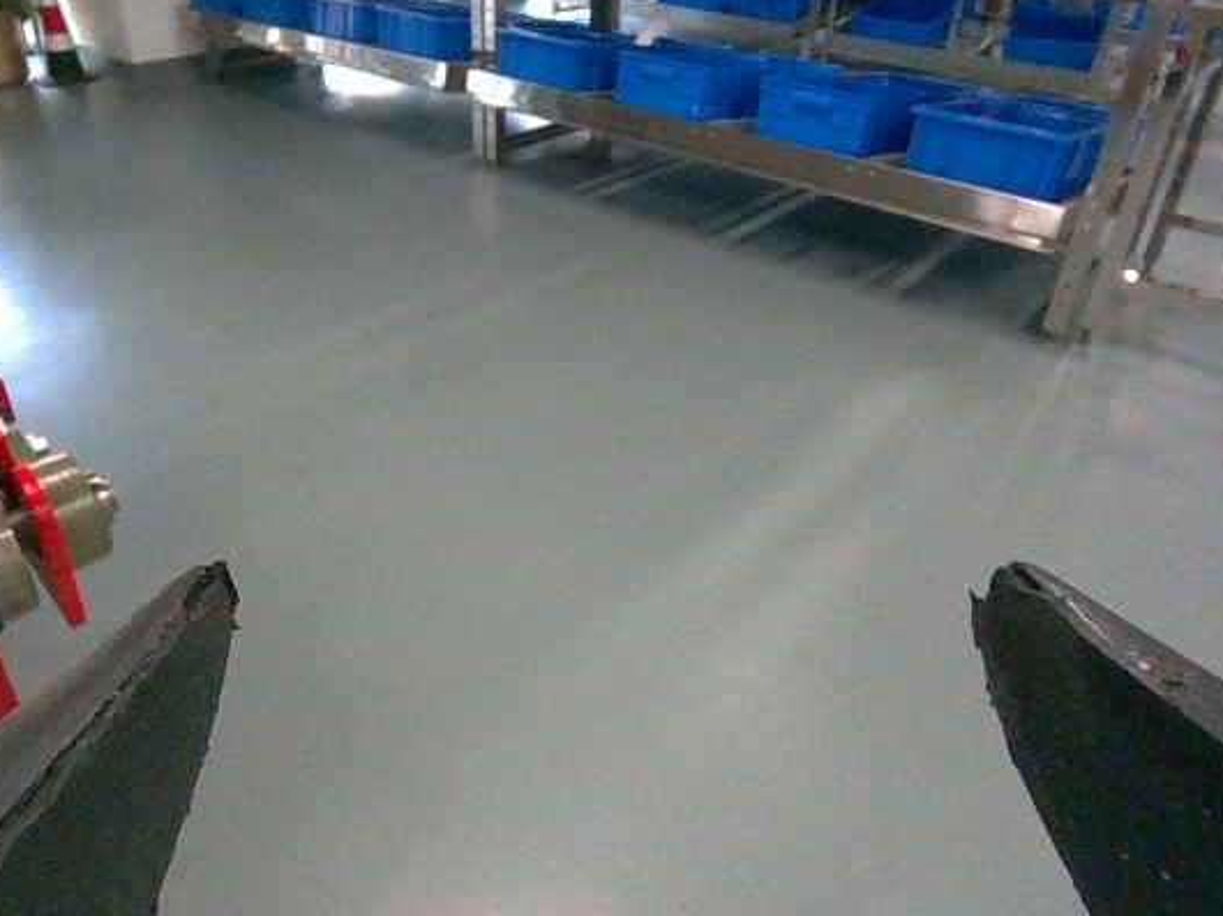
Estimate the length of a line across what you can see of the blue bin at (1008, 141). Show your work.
Real size ≈ 42.2 cm
Endpoints: (914, 122), (1097, 159)
Size in the image = √((1097 - 914)² + (159 - 122)²) = 187 px
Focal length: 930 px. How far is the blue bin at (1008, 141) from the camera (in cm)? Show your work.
Distance from the camera = focal length · real size / size in the image = 930 · 42.2 / 187 = 209.9 cm
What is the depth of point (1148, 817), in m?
0.077
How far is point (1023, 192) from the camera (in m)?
2.100
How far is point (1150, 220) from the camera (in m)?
2.593
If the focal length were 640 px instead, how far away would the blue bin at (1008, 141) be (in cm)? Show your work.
Distance from the camera = focal length · real size / size in the image = 640 · 42.2 / 187 = 144.4 cm
